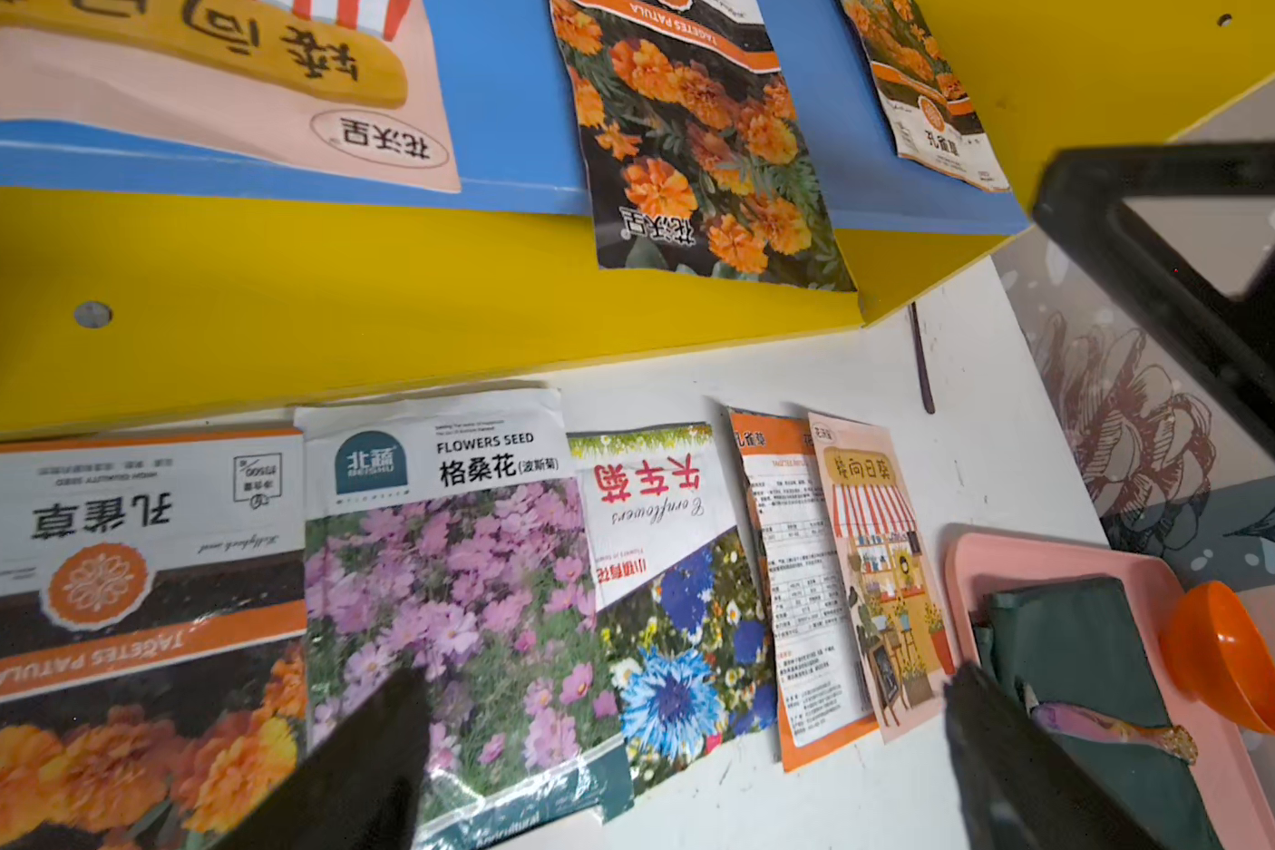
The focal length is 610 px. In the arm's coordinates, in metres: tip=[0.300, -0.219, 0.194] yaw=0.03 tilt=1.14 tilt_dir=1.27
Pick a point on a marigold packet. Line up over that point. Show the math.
Marigold packet: pixel (67, 610)
Spot straight below the gripper: (403, 733)
Gap right in the image ≈ -0.104 m
Gap up in the image ≈ 0.028 m
Image right, in the arm's axes = (cos(yaw), sin(yaw)) = (cos(0.03), sin(0.03)) = (1.000, 0.030)
Image up, in the arm's axes = (-sin(yaw), cos(yaw)) = (-0.030, 1.000)
Move = gap right × image right + gap up × image up = -0.104 × (1.000, 0.030) + 0.028 × (-0.030, 1.000) = (-0.105, 0.025) m
New position = tip + move = (0.300, -0.219) + (-0.105, 0.025) = (0.195, -0.194) m
Distance to move = √((-0.105)² + 0.025²) = 0.108 m
Already lined up (within 0.02 m)? 0.108 ≥ 0.02, so no
